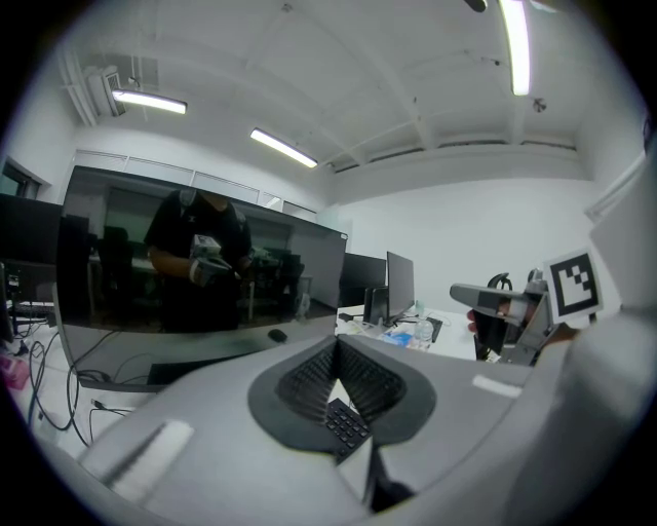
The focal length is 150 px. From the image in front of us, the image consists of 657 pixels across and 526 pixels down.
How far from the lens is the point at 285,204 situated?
3067mm

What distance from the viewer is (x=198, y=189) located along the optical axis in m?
0.188

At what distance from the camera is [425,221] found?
82.94 inches

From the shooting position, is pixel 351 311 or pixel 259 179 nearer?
pixel 351 311

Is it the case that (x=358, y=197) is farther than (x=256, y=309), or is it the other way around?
(x=358, y=197)

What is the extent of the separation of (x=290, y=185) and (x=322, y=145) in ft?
3.669

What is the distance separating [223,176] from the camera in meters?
2.085

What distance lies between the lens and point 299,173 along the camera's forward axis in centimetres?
313.3

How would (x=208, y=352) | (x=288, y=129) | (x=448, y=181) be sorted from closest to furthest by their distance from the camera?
1. (x=208, y=352)
2. (x=448, y=181)
3. (x=288, y=129)

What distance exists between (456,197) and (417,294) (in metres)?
1.546

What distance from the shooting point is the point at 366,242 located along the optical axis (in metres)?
2.814

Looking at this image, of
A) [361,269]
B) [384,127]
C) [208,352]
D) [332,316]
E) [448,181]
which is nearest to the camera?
[208,352]

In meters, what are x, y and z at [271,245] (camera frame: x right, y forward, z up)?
(-0.117, 0.292, 0.031)

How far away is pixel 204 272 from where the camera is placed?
0.694 feet

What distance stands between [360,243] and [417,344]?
2514mm

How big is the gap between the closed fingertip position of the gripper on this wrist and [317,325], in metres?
0.306

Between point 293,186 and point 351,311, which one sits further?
point 293,186

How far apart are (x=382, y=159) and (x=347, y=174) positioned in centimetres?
99.5

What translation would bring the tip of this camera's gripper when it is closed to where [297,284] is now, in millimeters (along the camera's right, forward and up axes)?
(-83, 230, 1)

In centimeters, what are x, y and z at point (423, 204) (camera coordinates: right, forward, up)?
(146.5, 214.9, 88.5)

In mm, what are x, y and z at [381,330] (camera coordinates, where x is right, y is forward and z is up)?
(304, 856, -418)

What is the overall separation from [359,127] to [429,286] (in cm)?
291.9

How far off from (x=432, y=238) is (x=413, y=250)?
33.5 cm

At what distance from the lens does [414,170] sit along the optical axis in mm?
2325

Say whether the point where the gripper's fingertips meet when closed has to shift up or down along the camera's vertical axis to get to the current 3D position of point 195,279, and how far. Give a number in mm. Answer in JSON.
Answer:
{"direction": "up", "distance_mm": 22}

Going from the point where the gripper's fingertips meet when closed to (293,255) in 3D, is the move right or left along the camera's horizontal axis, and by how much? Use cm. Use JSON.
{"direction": "left", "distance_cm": 9.0}

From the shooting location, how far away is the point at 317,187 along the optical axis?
11.543 ft
